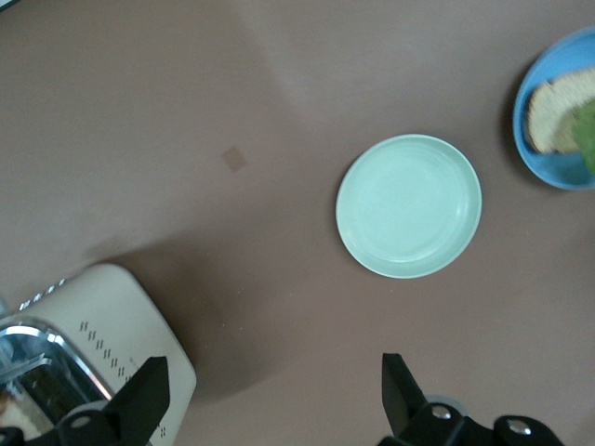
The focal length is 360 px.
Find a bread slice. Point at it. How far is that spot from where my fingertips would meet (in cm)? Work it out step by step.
Where the fingertips would meet: pixel (277, 363), depth ≈ 16.4 cm
Bread slice: pixel (554, 102), depth ≈ 46.1 cm
Forward = object depth - fingertip depth = 46.1 - 16.4 = 29.7 cm
Right of the fingertips ≈ 33.9 cm
Down from the fingertips ≈ -22.3 cm
Straight-line distance = √(forward² + right² + down²) = √(29.7² + 33.9² + (-22.3)²) = 50.3 cm
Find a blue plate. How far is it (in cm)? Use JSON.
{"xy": [573, 53], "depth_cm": 45.8}
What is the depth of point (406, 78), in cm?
46.9
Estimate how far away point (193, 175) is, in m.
0.494
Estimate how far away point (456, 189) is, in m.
0.498
